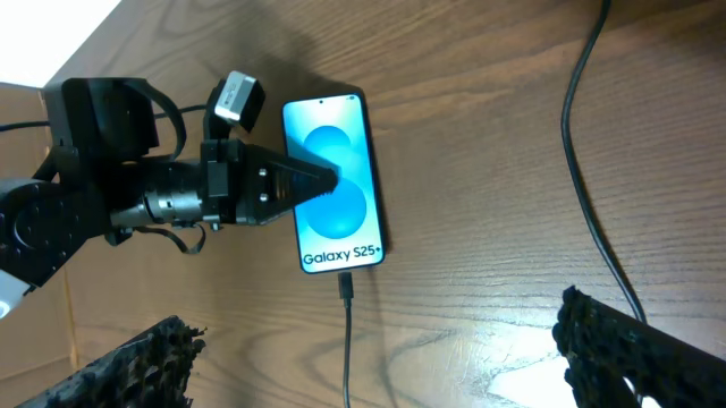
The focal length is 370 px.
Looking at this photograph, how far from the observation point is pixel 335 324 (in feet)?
1.242

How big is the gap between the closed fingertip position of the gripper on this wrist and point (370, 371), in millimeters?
293

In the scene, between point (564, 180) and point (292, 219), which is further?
point (292, 219)

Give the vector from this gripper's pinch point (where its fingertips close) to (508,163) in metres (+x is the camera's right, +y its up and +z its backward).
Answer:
(0.111, 0.064, -0.178)

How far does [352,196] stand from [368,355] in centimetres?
15.7

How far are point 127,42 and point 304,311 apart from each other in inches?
20.63

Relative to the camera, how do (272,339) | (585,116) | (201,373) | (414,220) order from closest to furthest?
(585,116)
(414,220)
(272,339)
(201,373)

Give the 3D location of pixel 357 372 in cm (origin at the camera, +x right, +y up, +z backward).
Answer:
(-0.2, -17.0, -36.6)

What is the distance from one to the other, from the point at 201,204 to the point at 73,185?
89 millimetres

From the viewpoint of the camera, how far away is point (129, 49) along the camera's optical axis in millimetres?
586

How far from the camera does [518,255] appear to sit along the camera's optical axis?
27.3 cm

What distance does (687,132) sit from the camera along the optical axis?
0.215 m

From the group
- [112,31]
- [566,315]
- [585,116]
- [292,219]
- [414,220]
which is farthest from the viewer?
[112,31]

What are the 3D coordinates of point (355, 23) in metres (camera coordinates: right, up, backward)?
(-0.004, 0.167, -0.342)

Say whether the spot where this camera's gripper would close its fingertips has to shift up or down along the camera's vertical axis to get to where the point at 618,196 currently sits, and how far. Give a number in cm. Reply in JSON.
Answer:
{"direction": "up", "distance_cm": 3.9}

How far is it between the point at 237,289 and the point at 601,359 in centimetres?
44.6

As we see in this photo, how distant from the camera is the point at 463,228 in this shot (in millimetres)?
296

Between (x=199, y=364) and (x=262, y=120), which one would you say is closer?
(x=262, y=120)

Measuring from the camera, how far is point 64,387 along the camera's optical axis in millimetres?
63

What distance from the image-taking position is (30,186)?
245 millimetres

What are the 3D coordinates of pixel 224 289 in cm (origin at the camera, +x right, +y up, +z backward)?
(-17.8, -11.5, -48.3)

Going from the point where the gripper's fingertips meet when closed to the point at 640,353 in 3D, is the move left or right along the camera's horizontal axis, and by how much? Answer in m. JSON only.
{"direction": "right", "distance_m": 0.051}

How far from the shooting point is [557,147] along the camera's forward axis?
0.254m

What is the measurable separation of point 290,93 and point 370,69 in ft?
0.333

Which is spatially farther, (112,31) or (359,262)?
(112,31)

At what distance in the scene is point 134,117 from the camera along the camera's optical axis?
28.0 cm

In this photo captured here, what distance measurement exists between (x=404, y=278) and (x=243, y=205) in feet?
0.501
